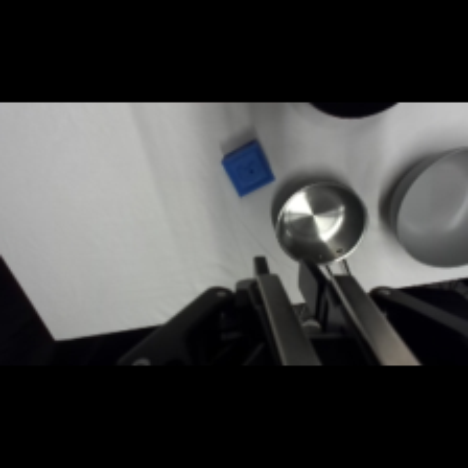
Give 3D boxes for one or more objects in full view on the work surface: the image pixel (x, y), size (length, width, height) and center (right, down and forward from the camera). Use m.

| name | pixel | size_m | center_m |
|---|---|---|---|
| gray bowl | [320, 224] | [0.134, 0.125, 0.035] | [0.138, -0.013, 0.408] |

